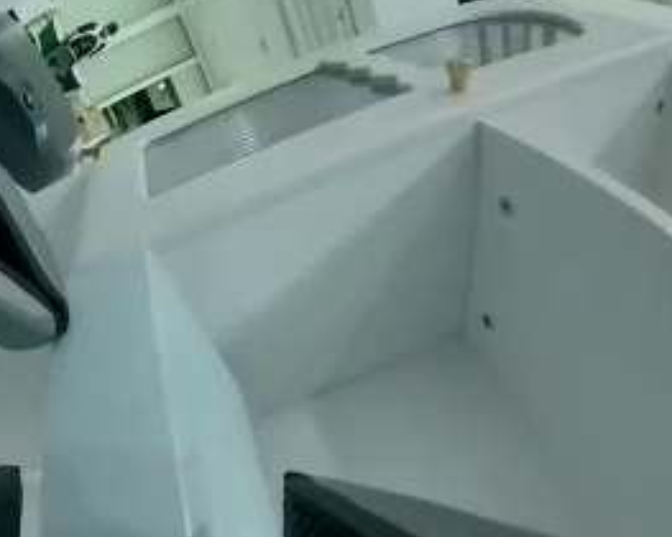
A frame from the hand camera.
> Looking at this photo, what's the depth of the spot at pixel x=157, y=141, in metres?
0.398 metres
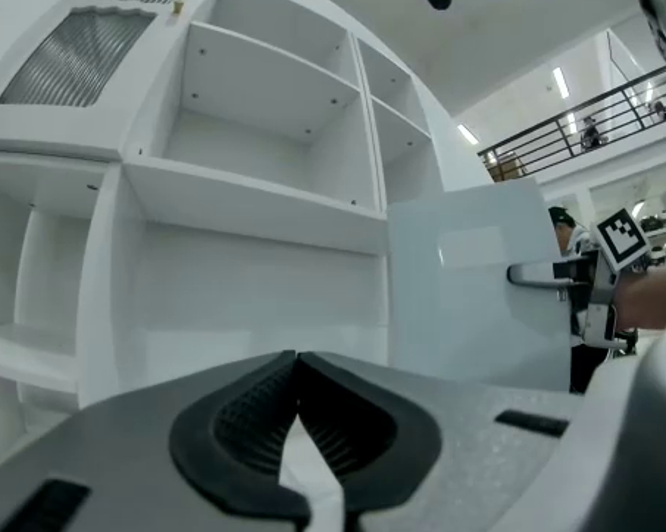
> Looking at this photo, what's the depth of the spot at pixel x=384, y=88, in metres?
0.692 metres
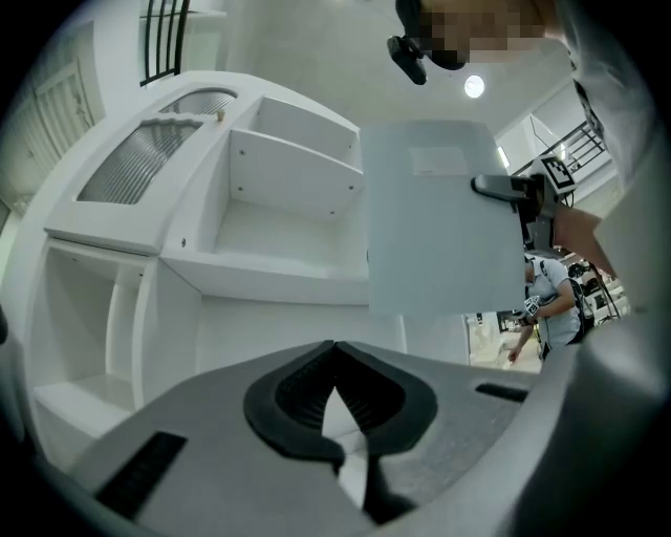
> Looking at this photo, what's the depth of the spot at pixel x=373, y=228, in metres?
0.223 metres
